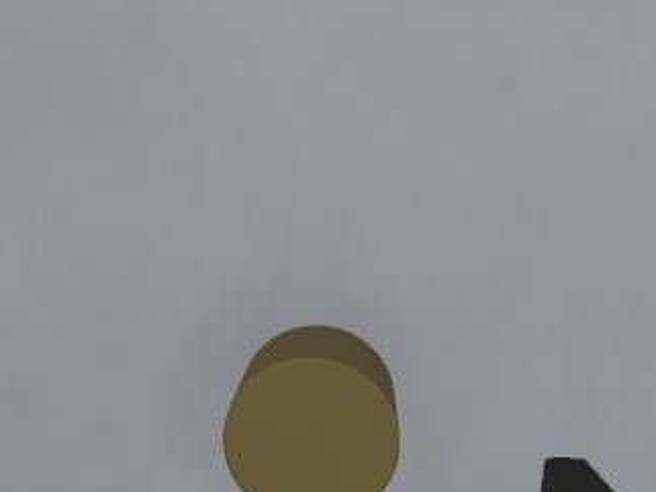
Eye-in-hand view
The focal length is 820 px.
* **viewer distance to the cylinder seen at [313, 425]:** 22.2 cm.
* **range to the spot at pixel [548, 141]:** 24.4 cm.
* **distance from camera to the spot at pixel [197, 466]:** 26.4 cm.
